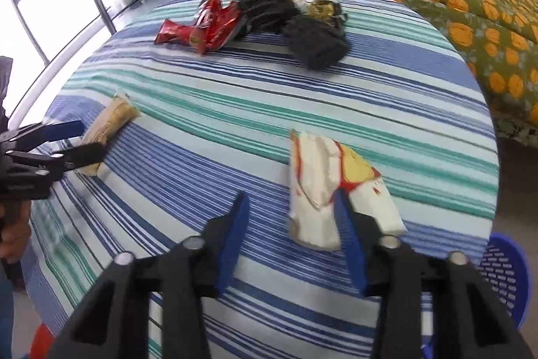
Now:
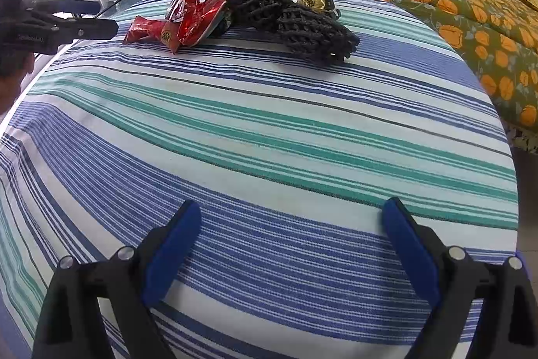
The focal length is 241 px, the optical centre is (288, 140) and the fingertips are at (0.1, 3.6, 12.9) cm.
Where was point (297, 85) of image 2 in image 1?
[303, 84]
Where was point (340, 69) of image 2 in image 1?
[340, 69]
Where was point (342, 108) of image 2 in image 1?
[340, 104]
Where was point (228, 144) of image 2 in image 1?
[248, 133]
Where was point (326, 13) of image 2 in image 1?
[332, 20]
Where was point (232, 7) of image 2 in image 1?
[249, 16]
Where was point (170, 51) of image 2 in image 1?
[198, 53]
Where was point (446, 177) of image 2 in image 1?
[425, 166]
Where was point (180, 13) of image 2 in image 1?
[206, 22]
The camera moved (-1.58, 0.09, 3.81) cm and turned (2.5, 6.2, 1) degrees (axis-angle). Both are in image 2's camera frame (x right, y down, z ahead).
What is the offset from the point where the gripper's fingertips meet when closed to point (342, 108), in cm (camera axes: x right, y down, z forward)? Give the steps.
Same point in image 1: (340, 104)
Lens distortion: small
Without the rotation = (340, 104) rotated by (-2.5, -6.2, -1) degrees = (312, 115)
Disparity in x = 312 - 342 = -30 px
Pixels from centre = 312 - 288 = 24 px
Depth = (focal length · move right - pixels from centre · move ahead) / disparity = (241 · (-1.58) - 24 · 3.81) / (-30) = (-380.78 - 91.44) / (-30) = -472.22 / (-30) = 15.7 cm
Right of the camera = (x - centre x) · depth / focal length = (342 - 288) · 15.7 / 241 = 3.5 cm
Down from the camera = (y - centre y) · depth / focal length = (108 - 140) · 15.7 / 241 = -2.1 cm
From the fingertips = (right, down, depth) - fingertips = (3.5, -2.1, 15.7) - (0.1, 3.6, 12.9) = (3.4, -5.7, 2.8) cm
Between the fingers? no
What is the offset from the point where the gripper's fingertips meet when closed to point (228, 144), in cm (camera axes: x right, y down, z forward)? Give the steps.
Same point in image 1: (248, 133)
Lens distortion: small
Without the rotation = (248, 133) rotated by (-2.5, -6.2, -1) degrees = (221, 144)
Disparity in x = 221 - 228 = -7 px, too small to triangulate
Estimated depth ≈ 14.4 cm
Right of the camera = (x - centre x) · depth / focal length = (228 - 288) · 14.4 / 241 = -3.6 cm
Down from the camera = (y - centre y) · depth / focal length = (144 - 140) · 14.4 / 241 = 0.2 cm
From the fingertips = (right, down, depth) - fingertips = (-3.6, 0.2, 14.4) - (0.1, 3.6, 12.9) = (-3.7, -3.4, 1.5) cm
Between the fingers? no
